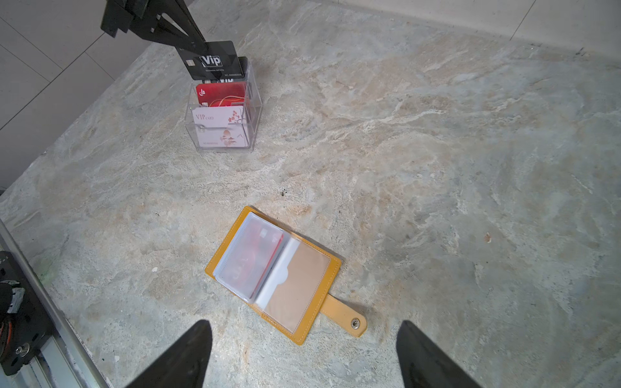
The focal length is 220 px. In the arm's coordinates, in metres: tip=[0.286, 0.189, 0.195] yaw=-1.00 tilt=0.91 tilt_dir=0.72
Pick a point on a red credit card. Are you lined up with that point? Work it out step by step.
Red credit card: pixel (256, 259)
Spot straight below the gripper: (326, 321)
Error right in the image ≈ -0.088 m
Error up in the image ≈ 0.071 m
Image right, in the arm's axes = (cos(yaw), sin(yaw)) = (cos(-1.00), sin(-1.00)) = (0.540, -0.841)
Image up, in the arm's axes = (-sin(yaw), cos(yaw)) = (0.841, 0.540)
Move = error right * image right + error up * image up = -0.088 * (0.540, -0.841) + 0.071 * (0.841, 0.540) = (0.012, 0.112) m
Target = tip + move = (0.286, 0.189) + (0.012, 0.112) = (0.298, 0.301) m
Length of the move = sqrt(0.012^2 + 0.112^2) = 0.113 m
Lined up (within 0.02 m)? 0.113 >= 0.02, so no
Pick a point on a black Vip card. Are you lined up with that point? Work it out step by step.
Black Vip card: pixel (209, 60)
Spot straight below the gripper: (326, 321)
Error right in the image ≈ -0.152 m
Error up in the image ≈ 0.339 m
Image right, in the arm's axes = (cos(yaw), sin(yaw)) = (cos(-1.00), sin(-1.00)) = (0.540, -0.841)
Image up, in the arm's axes = (-sin(yaw), cos(yaw)) = (0.841, 0.540)
Move = error right * image right + error up * image up = -0.152 * (0.540, -0.841) + 0.339 * (0.841, 0.540) = (0.203, 0.311) m
Target = tip + move = (0.286, 0.189) + (0.203, 0.311) = (0.489, 0.500) m
Length of the move = sqrt(0.203^2 + 0.311^2) = 0.371 m
Lined up (within 0.02 m)? 0.371 >= 0.02, so no
